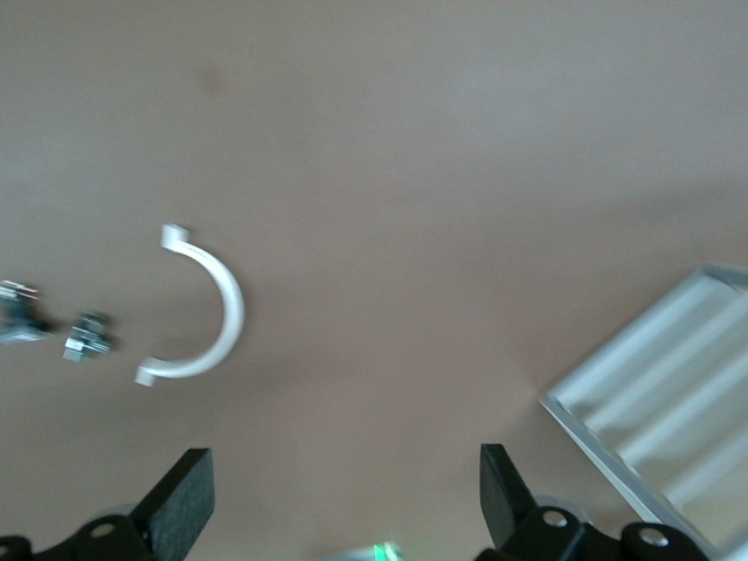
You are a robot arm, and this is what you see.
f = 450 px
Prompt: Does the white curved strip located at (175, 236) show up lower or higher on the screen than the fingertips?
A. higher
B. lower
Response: A

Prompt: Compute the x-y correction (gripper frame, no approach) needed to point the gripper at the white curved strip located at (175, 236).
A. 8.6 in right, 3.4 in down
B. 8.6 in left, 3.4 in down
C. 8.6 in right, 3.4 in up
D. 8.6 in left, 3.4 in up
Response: D

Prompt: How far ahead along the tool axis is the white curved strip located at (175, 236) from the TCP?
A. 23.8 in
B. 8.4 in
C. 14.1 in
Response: C

